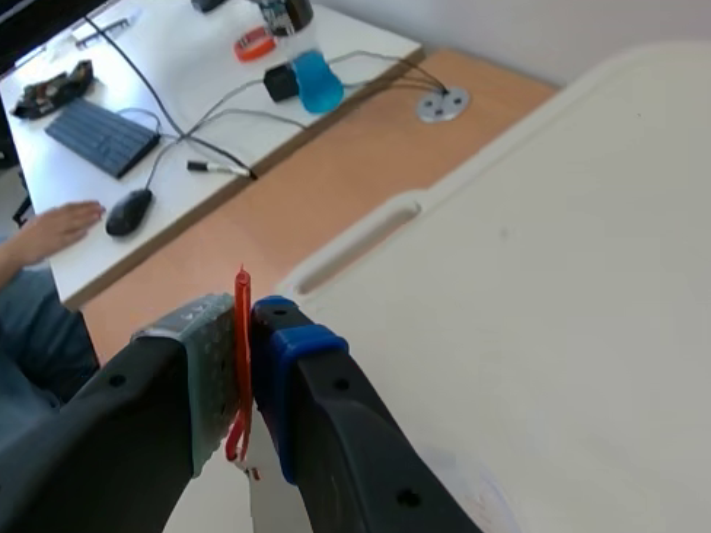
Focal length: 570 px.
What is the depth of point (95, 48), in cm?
149.3
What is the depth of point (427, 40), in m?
0.935
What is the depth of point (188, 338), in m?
0.105
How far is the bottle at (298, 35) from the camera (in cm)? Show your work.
Physical size ~ 5.8 cm
Edges: (279, 43), (316, 29)
Size in the image = sqrt((316 - 279)**2 + (43 - 29)**2) = 40 px
Distance = focal length * physical size / size in the image = 570 * 5.8 / 40 = 82.7 cm
